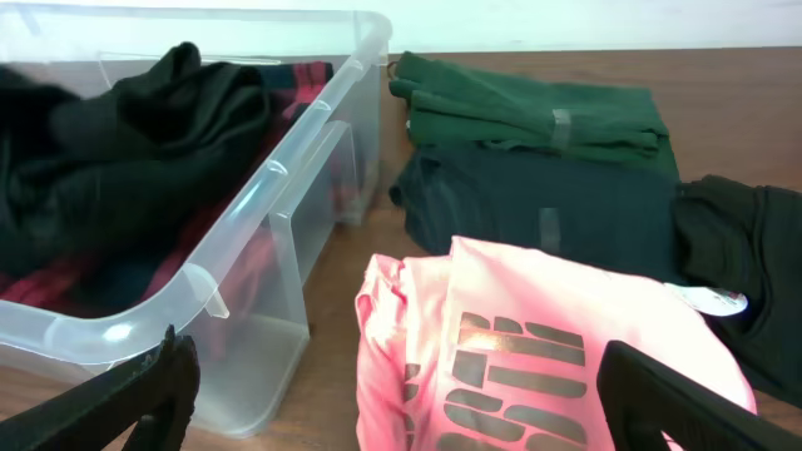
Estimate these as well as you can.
Which way, and how far, should the hand shift sideways to be centered on the black garment at 583,211?
(1) 12.9 cm right (2) 12.9 cm left
(1) 12.9 cm right
How far in the gripper's pointing direction does the black garment at 583,211 lie beyond the fingertips?
(1) 29.5 cm (2) 19.1 cm (3) 12.3 cm
(2) 19.1 cm
